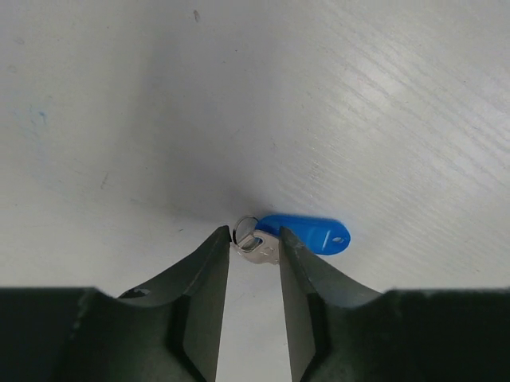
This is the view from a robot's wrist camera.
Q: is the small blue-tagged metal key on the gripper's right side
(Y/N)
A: Y
